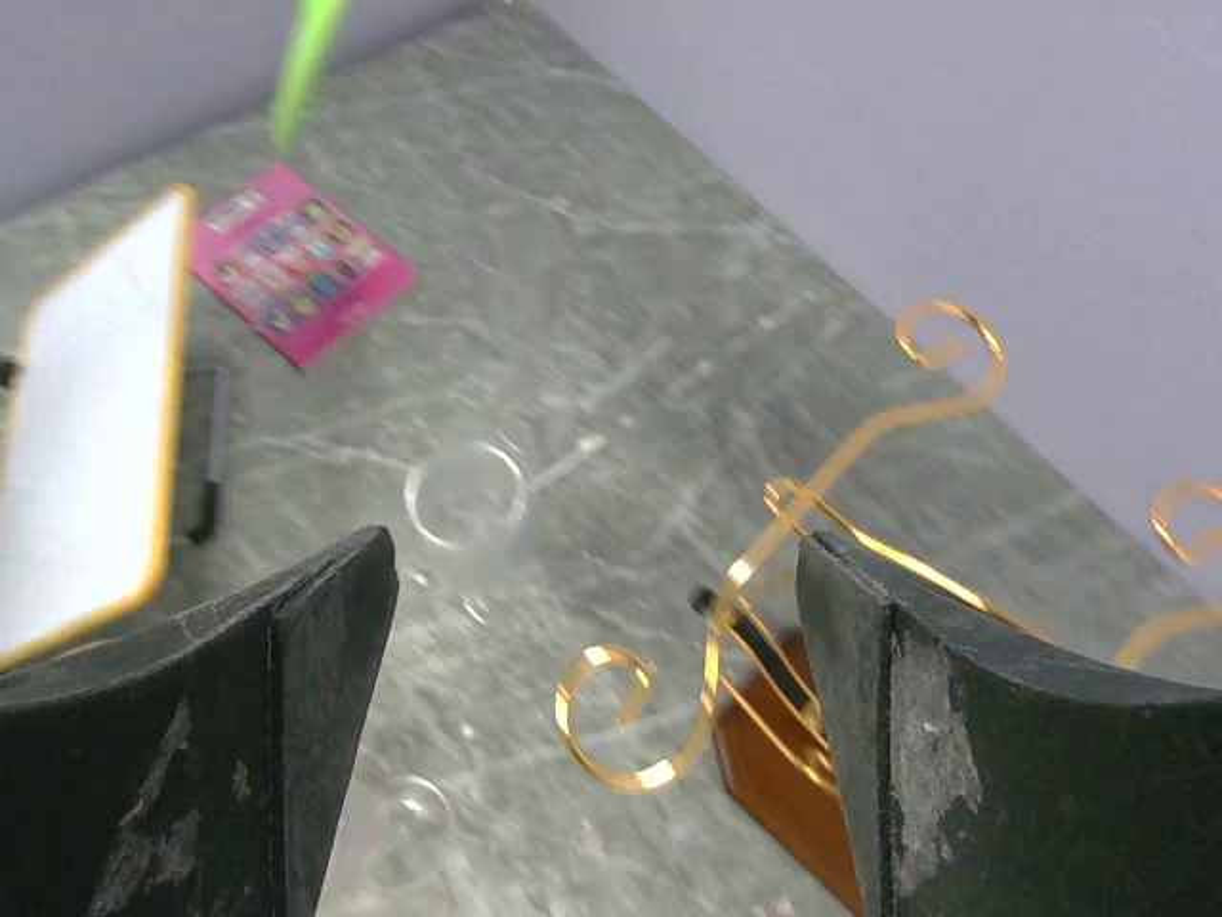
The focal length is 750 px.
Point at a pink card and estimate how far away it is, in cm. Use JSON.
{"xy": [298, 268], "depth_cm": 65.2}
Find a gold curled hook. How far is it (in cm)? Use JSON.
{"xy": [1190, 619], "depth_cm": 55.2}
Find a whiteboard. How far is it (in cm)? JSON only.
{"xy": [96, 400], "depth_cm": 49.1}
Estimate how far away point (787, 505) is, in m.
0.578
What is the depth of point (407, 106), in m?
0.755
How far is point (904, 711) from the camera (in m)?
0.095
